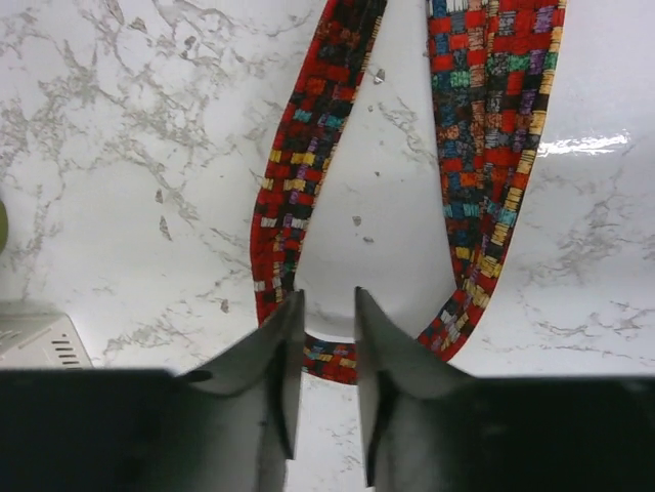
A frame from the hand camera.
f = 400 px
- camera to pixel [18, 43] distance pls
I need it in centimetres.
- 23.1 centimetres
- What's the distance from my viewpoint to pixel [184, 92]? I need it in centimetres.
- 21.2 centimetres
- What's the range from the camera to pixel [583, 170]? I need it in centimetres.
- 17.1 centimetres
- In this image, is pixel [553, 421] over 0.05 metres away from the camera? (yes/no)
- no
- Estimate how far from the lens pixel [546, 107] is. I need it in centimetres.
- 15.1 centimetres
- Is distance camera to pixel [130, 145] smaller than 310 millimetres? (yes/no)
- yes
